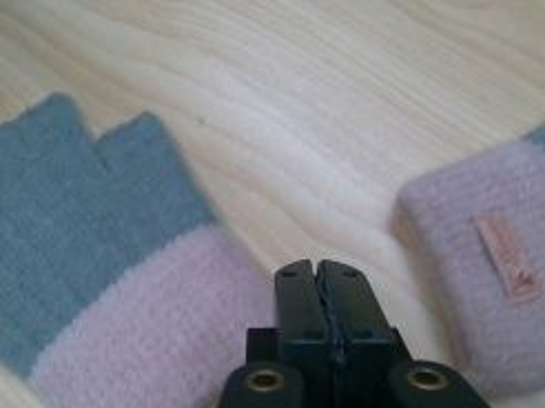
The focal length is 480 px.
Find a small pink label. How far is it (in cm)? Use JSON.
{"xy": [504, 247], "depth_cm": 15.6}
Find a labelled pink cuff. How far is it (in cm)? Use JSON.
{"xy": [497, 216], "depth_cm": 15.9}
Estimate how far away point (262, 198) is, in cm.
18.9
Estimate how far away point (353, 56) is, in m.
0.205
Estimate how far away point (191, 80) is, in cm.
21.0
